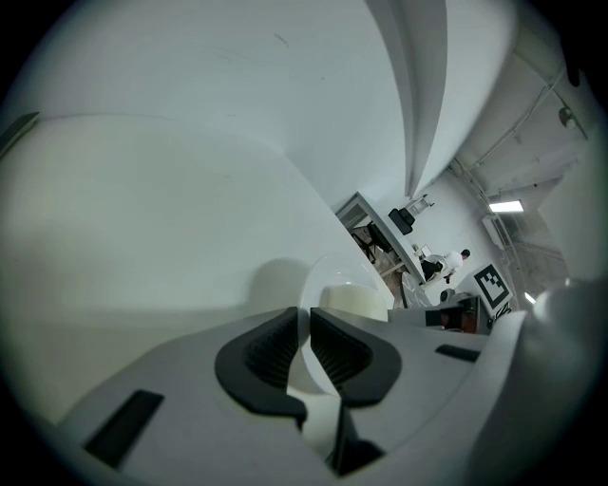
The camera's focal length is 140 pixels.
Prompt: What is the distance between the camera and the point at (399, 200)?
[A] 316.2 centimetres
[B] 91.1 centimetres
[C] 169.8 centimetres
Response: [A]

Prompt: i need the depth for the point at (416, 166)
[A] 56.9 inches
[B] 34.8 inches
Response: [A]

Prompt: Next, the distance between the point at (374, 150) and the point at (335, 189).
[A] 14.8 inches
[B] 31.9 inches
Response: [A]

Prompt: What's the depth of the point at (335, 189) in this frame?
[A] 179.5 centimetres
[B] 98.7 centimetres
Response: [B]

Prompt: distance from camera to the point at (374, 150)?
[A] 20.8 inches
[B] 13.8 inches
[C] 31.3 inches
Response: [C]

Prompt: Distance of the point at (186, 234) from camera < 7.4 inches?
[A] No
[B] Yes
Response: [B]

